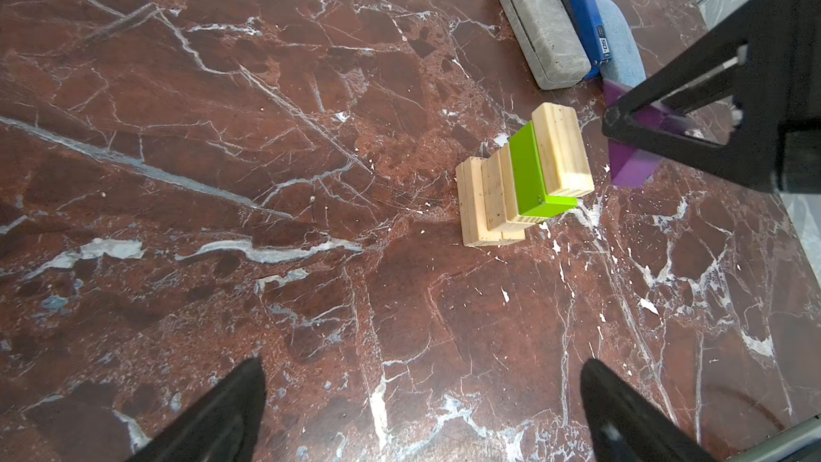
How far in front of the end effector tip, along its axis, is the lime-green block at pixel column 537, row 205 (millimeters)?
132 mm

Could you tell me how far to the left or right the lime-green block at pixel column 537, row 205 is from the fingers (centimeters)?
8.0 cm right

